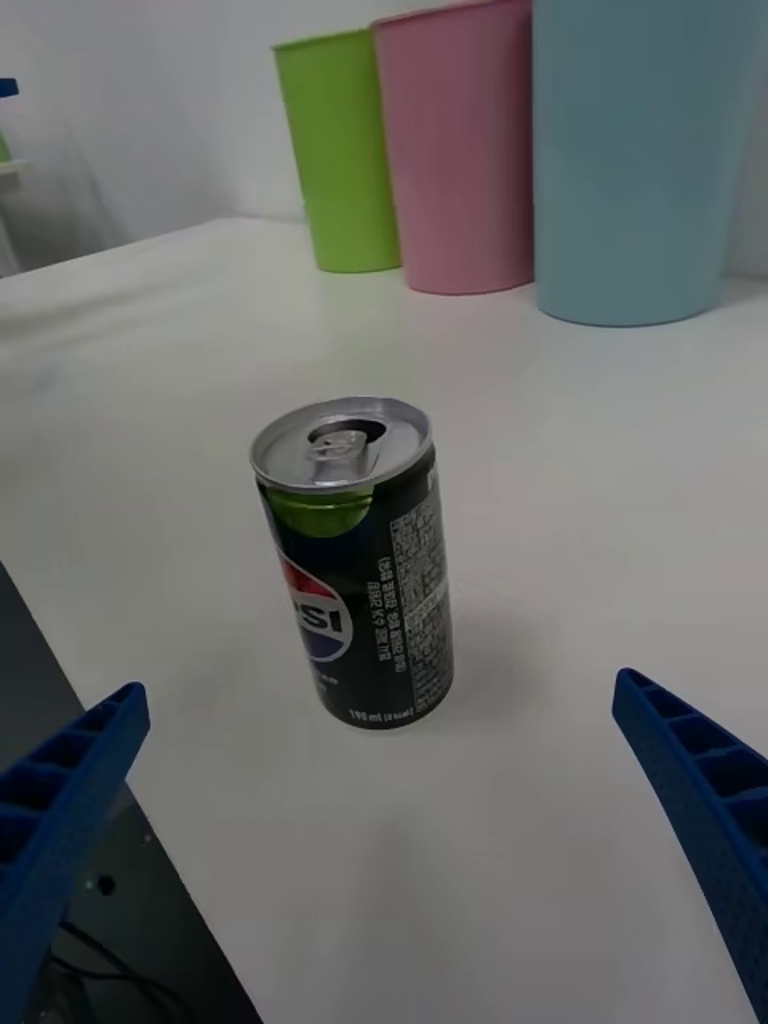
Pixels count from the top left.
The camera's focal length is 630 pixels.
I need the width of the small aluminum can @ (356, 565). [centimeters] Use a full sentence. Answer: A grasp on the small aluminum can @ (356, 565) requires a jaw opening of about 4.9 cm.
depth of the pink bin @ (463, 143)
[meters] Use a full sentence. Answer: The pink bin @ (463, 143) is at a depth of 0.526 m.
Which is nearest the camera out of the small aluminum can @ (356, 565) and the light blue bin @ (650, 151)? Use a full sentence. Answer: The small aluminum can @ (356, 565) and the light blue bin @ (650, 151) differ in depth, and the closer of them is the small aluminum can.
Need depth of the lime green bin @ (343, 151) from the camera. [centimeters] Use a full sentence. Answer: Relative to the camera, the lime green bin @ (343, 151) sits at a depth of 64.6 cm.
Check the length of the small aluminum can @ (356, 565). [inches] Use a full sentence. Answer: The longest measurement of the small aluminum can @ (356, 565) is around 4.4 in.
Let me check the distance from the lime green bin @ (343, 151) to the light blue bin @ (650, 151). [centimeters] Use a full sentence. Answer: The lime green bin @ (343, 151) and the light blue bin @ (650, 151) sit about 34.4 cm from each other.
